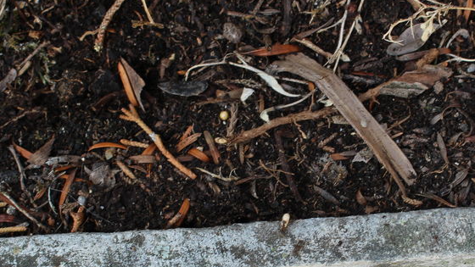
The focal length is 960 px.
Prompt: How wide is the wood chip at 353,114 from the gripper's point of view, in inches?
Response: 0.4 inches

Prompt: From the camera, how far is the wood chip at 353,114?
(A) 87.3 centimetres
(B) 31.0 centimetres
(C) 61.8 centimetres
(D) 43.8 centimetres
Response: (D) 43.8 centimetres

